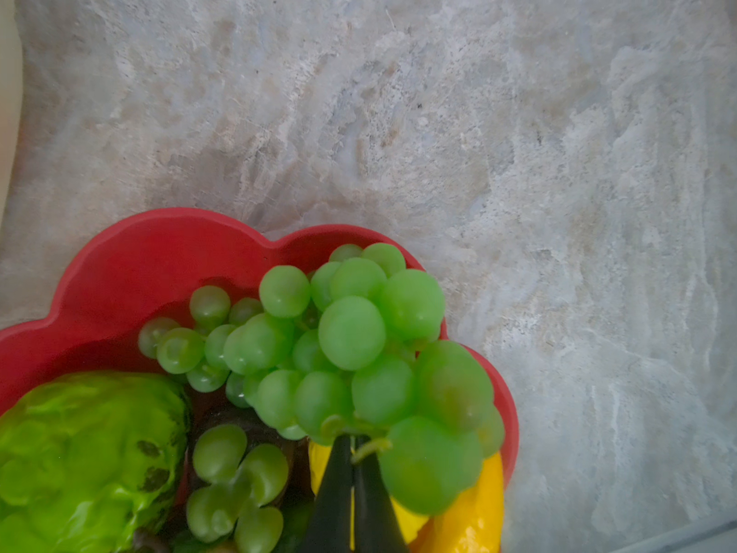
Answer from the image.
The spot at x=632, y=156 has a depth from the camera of 8.3 in.
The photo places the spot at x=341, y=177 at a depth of 7.0 in.
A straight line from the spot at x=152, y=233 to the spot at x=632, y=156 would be 11.1 in long.
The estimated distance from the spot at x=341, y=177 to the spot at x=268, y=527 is 6.2 in.
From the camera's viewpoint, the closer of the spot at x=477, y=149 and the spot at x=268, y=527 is the spot at x=268, y=527.
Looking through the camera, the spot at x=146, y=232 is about 4.6 in away.
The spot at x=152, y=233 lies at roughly 4.7 in from the camera.
